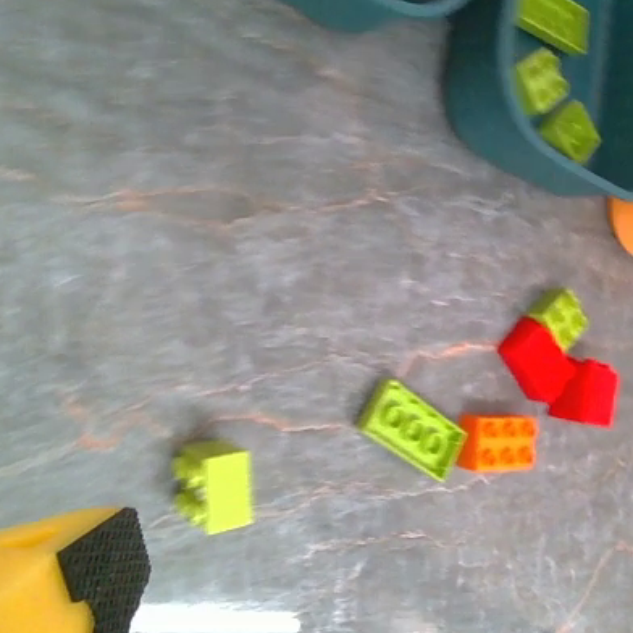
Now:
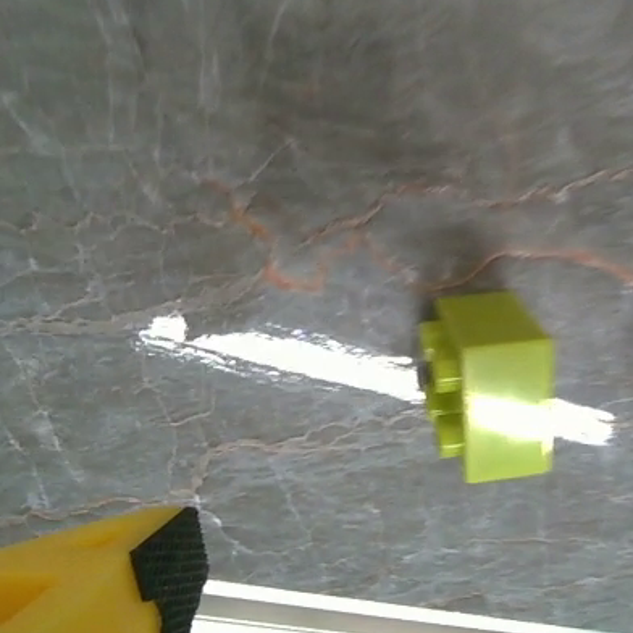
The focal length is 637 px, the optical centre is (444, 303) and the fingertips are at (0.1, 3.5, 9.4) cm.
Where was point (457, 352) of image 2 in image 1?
[201, 463]
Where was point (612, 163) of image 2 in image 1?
[269, 370]
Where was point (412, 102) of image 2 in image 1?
[167, 345]
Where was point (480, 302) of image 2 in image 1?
[206, 443]
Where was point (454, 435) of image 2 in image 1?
[200, 510]
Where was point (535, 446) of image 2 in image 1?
[244, 508]
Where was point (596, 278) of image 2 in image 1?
[266, 428]
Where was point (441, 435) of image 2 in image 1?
[191, 514]
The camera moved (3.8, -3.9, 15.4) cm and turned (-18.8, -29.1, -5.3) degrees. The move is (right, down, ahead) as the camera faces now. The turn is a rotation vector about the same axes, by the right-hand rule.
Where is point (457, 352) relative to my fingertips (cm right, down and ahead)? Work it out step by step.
Match in image 1: (201, 463)
Lens distortion: small
With the camera's turn undone = (201, 463) rotated by (18.8, 29.1, 5.3) degrees = (537, 237)
Disparity in y = 237 - 352 = -115 px
Pixels from centre = 237 - 303 = -66 px
Depth = (focal length * move down - pixels from centre * move ahead) / disparity = (637 * (-3.9) - (-66) * 15.4) / (-115) = (-2484.3 - (-1016.4)) / (-115) = -1467.9 / (-115) = 12.8 cm
Right of the camera = (x - centre x) * depth / focal length = (457 - 444) * 12.8 / 637 = 0.3 cm
Down from the camera = (y - centre y) * depth / focal length = (352 - 303) * 12.8 / 637 = 1.0 cm
Offset = (right, down, depth) - fingertips = (0.3, 1.0, 12.8) - (0.1, 3.5, 9.4) = (0.2, -2.5, 3.4) cm
If I closed now, would that point be between the fingertips? no
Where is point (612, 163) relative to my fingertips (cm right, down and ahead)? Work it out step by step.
Match in image 1: (269, 370)
Lens distortion: small, but the shift is too small to rely on once the turn is undone
Depth by eye: about 15.1 cm
Right of the camera = (x - centre x) * depth / focal length = (612 - 444) * 15.1 / 637 = 4.0 cm
Down from the camera = (y - centre y) * depth / focal length = (163 - 303) * 15.1 / 637 = -3.3 cm
Offset = (right, down, depth) - fingertips = (4.0, -3.3, 15.1) - (0.1, 3.5, 9.4) = (3.9, -6.8, 5.7) cm
If I closed now, would that point be between the fingertips? no
